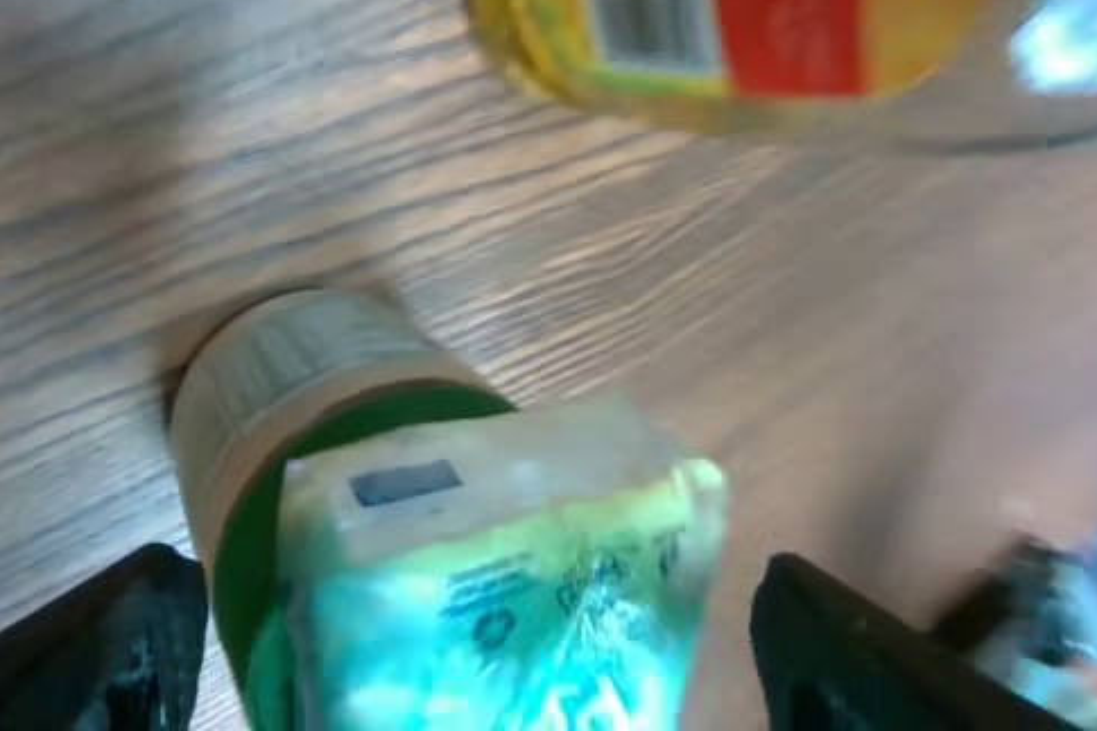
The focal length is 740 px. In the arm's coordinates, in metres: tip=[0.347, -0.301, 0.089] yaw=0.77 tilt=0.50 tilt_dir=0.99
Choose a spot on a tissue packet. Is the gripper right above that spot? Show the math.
Tissue packet: at (503, 573)
Spot straight below the gripper: (463, 585)
Error right in the image ~ -0.004 m
Error up in the image ~ 0.015 m
Image right, in the arm's axes = (cos(yaw), sin(yaw)) = (cos(0.77), sin(0.77)) = (0.718, 0.696)
Image up, in the arm's axes = (-sin(yaw), cos(yaw)) = (-0.696, 0.718)
Move = error right * image right + error up * image up = -0.004 * (0.718, 0.696) + 0.015 * (-0.696, 0.718) = (-0.013, 0.008) m
Target = tip + move = (0.347, -0.301) + (-0.013, 0.008) = (0.334, -0.293) m
Distance to move = sqrt((-0.013)**2 + 0.008**2) = 0.015 m
Lined up (within 0.02 m)? 0.015 < 0.02, so yes
